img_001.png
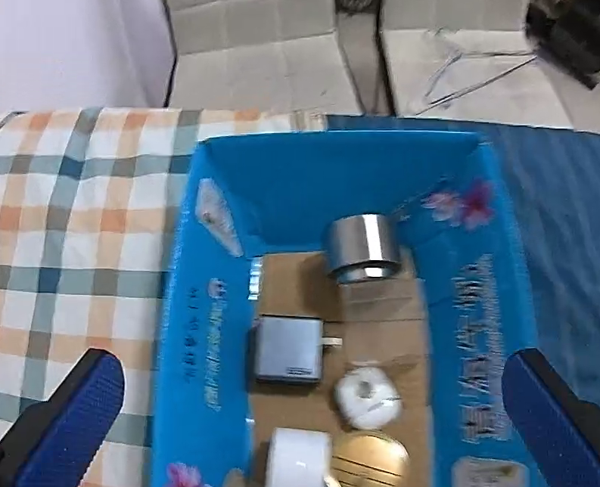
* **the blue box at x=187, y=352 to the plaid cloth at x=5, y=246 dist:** 31.1 centimetres
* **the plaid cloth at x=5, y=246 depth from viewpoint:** 47.0 centimetres
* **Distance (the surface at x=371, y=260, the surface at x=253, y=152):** 13.4 centimetres
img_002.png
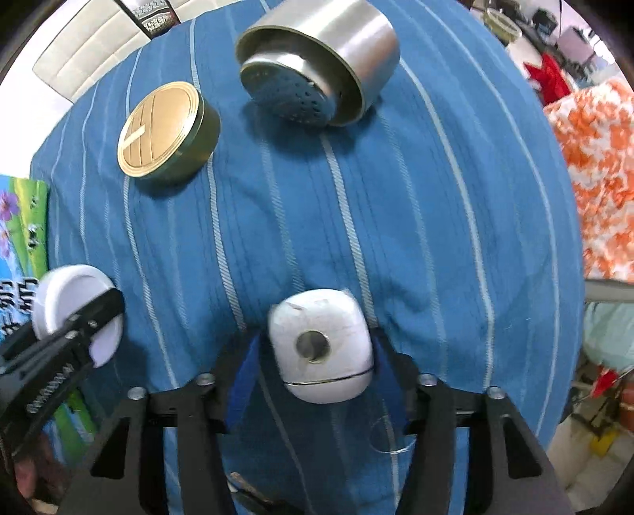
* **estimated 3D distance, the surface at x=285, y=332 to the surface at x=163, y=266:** 7.5 centimetres
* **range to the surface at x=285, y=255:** 10.7 centimetres
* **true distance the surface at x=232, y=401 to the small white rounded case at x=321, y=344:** 4.4 centimetres
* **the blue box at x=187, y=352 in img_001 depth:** 32.5 centimetres
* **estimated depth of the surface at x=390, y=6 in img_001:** 99.2 centimetres
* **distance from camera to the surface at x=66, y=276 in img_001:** 45.4 centimetres
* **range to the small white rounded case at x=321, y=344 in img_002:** 9.8 centimetres
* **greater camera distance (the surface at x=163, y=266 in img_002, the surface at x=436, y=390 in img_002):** the surface at x=163, y=266 in img_002
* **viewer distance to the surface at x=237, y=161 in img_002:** 10.6 centimetres
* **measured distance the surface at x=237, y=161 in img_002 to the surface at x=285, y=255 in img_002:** 5.2 centimetres
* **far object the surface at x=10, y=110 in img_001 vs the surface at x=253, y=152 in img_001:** the surface at x=10, y=110 in img_001
